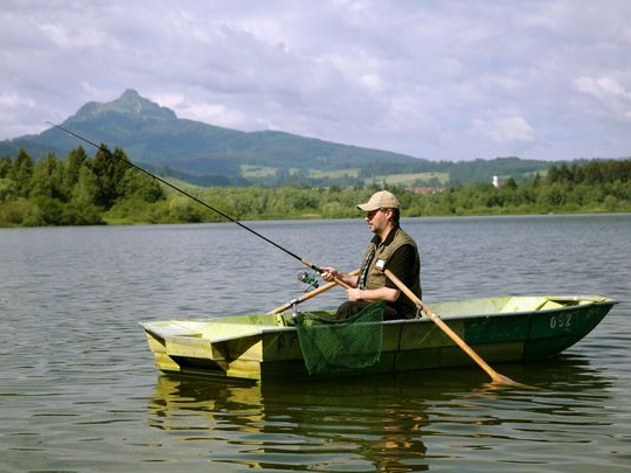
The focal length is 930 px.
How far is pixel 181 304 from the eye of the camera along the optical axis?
22266 millimetres

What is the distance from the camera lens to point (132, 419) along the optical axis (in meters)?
9.73

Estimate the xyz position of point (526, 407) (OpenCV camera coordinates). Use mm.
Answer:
(2289, 1851, 10098)

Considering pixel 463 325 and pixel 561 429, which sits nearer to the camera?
pixel 561 429

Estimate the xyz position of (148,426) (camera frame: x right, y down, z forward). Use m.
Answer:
(-1.68, 1.92, 9.41)

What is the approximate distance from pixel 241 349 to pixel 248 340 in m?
0.28

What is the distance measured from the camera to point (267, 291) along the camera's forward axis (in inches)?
1004

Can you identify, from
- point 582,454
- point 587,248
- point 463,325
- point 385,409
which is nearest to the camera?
point 582,454

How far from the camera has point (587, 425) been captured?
29.9ft

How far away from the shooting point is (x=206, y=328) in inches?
493

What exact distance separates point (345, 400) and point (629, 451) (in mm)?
3418

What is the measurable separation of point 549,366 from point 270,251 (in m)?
38.7

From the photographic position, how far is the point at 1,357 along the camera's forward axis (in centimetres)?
1407

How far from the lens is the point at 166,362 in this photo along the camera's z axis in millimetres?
12025

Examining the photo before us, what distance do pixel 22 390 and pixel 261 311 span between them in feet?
30.5

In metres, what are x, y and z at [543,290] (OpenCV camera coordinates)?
(5.92, 1.39, 24.11)

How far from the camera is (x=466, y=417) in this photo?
378 inches

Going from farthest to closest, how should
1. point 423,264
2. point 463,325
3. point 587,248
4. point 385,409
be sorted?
point 587,248 → point 423,264 → point 463,325 → point 385,409

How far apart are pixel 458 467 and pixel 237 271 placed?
2648cm

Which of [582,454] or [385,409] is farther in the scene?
[385,409]

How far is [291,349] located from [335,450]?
2.84 m

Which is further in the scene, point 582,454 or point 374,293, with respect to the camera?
point 374,293

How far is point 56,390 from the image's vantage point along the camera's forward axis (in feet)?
37.3
